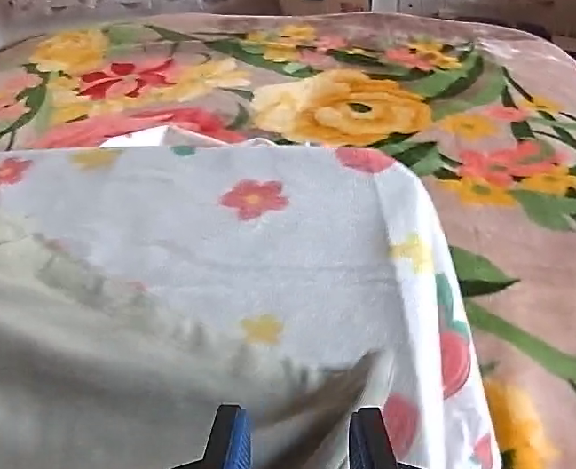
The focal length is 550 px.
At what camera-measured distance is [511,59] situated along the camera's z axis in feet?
3.750

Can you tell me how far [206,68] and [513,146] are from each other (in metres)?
0.610

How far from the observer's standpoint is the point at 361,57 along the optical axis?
1.116 metres

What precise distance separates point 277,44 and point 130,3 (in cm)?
112.8

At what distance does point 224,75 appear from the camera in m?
1.067

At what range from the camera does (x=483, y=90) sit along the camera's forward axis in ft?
3.240

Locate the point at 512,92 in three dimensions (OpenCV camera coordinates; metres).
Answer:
(0.412, -0.270, 0.984)

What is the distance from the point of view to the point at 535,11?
1880 mm

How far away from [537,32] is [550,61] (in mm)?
826

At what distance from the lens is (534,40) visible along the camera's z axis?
4.105ft

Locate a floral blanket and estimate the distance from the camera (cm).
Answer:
[525, 213], 66.1 cm

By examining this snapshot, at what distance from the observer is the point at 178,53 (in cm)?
118.2

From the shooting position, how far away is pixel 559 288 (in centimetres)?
55.7

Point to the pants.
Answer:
(19, 417)

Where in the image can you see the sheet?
(215, 204)

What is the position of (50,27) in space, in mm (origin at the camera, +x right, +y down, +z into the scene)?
(-963, -866, 2101)

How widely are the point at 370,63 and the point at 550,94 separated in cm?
35.7
